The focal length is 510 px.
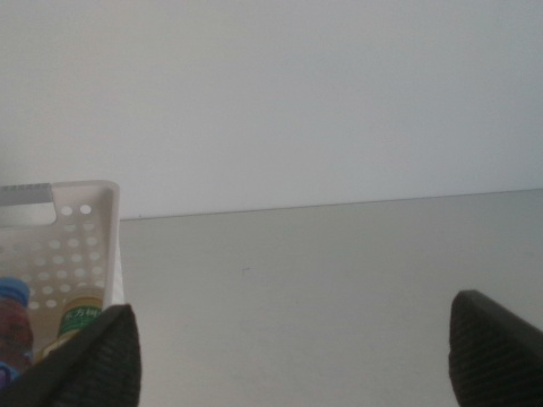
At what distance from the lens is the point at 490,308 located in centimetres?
10.4

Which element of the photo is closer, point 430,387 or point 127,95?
point 430,387

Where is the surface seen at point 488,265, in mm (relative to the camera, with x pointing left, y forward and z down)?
(-249, 585, 71)

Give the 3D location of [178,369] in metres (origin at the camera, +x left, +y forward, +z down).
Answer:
(0.082, 0.457, 0.147)

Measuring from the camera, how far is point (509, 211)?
68.1 centimetres

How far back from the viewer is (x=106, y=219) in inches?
17.98

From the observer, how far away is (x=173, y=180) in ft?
2.073

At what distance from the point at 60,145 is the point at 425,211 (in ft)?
1.506

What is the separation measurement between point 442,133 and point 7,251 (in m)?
0.513

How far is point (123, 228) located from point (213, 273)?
14.4 centimetres

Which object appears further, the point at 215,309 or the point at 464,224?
the point at 464,224

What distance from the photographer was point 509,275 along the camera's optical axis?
569 mm

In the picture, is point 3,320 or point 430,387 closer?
point 3,320

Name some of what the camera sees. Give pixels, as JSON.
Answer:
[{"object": "yellow tea bottle", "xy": [75, 320]}]

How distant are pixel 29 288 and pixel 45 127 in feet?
0.610

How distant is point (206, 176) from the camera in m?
0.636

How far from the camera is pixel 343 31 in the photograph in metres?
0.562

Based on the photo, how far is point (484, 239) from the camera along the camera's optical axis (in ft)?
2.061
